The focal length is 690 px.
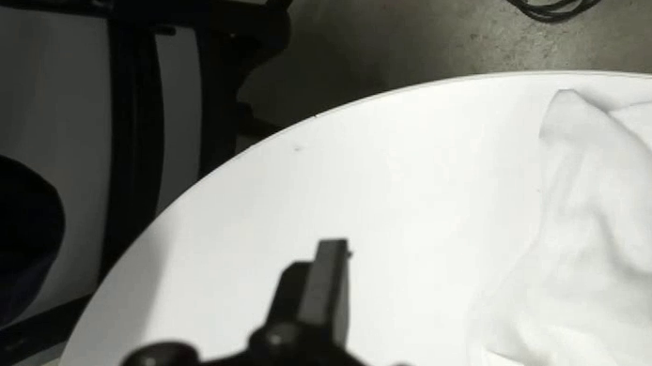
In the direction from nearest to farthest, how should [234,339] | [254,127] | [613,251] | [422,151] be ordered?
[613,251]
[422,151]
[234,339]
[254,127]

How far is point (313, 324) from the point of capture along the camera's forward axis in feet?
0.397

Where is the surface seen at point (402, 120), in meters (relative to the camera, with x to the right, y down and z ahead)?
(0.051, -0.041, 0.450)

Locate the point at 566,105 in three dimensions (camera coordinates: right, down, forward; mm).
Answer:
(137, -45, 383)

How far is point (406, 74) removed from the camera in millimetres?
1311

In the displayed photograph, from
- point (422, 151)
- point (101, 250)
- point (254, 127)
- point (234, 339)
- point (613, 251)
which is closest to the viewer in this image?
point (613, 251)

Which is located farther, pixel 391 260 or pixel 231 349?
pixel 231 349

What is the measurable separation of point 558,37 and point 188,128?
2.229 feet

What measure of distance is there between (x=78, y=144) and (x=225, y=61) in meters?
0.245

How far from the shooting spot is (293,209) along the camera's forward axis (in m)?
0.495

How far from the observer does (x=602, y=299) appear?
35.7 centimetres

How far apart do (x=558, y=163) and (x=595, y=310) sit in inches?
3.32

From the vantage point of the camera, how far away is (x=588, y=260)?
36.3 cm

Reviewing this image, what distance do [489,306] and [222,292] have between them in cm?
20.6

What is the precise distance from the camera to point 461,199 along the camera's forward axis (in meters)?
0.439

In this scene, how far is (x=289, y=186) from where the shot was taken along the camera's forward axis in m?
0.494

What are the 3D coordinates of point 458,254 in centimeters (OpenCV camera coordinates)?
(8.7, 4.7, 44.5)

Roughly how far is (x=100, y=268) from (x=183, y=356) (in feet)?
2.349

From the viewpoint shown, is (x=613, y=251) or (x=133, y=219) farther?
(x=133, y=219)

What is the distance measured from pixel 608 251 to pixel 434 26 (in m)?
0.979

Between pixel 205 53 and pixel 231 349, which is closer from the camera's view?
pixel 231 349

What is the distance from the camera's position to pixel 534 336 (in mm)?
411

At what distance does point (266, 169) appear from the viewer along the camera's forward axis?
1.639 feet
